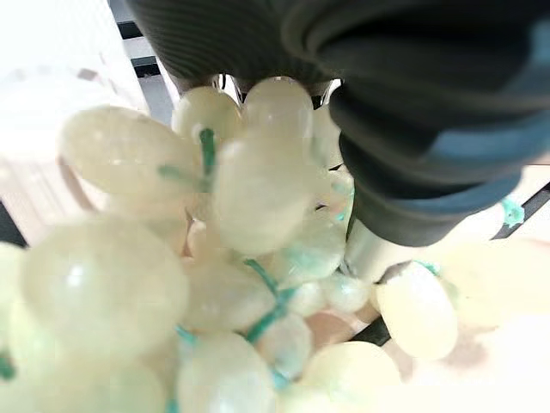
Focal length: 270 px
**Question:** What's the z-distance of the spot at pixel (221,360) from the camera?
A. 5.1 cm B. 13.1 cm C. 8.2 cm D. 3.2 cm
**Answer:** C.

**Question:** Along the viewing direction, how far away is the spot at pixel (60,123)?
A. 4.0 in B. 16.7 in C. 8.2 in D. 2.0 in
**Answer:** A.

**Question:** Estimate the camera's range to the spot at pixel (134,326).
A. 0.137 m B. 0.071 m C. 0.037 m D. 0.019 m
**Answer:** B.

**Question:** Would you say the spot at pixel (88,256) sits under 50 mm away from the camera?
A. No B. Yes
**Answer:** A.

